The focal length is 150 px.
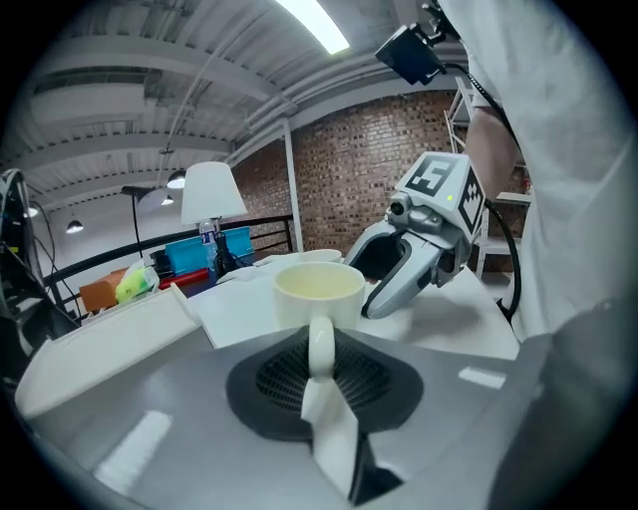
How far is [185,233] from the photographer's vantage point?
1.16 m

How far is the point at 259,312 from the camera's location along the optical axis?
243 mm

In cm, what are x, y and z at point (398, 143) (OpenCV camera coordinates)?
(93.3, -130.8, 143.7)

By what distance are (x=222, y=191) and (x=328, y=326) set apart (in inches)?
18.15

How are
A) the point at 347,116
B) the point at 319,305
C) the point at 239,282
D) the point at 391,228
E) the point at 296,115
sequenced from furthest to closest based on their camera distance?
the point at 296,115 > the point at 347,116 > the point at 239,282 > the point at 391,228 > the point at 319,305

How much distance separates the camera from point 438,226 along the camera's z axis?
12.6 cm

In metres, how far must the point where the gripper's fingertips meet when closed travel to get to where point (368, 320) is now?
0.11

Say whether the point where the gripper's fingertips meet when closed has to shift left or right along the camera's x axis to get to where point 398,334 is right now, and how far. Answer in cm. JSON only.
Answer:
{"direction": "right", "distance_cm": 8.9}

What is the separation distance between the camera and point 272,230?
277.8 centimetres

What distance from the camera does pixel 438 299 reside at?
0.21 metres

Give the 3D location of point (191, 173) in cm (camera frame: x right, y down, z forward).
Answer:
(-37.0, -23.3, 32.9)

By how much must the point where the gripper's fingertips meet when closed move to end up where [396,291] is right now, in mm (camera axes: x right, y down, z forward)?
(58, -21, 10)

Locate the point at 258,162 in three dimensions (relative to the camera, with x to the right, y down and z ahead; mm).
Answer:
(-1218, -1823, 2631)

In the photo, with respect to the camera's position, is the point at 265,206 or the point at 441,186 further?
the point at 265,206

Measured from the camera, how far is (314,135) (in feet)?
6.29

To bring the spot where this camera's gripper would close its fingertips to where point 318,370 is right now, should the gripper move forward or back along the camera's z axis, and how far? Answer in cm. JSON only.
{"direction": "back", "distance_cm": 2.3}

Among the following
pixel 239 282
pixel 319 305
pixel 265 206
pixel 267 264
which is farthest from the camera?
pixel 265 206

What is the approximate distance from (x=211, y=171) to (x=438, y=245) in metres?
0.54

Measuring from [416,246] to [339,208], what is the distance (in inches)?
80.48

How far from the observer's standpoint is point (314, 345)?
0.09 m

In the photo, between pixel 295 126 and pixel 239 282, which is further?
pixel 295 126

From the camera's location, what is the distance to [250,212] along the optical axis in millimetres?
3125

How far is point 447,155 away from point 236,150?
12.598 feet

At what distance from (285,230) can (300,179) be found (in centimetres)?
87.0

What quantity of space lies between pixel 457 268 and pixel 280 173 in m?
2.84

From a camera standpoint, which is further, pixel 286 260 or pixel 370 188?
pixel 370 188

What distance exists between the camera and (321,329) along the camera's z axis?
9.6 cm
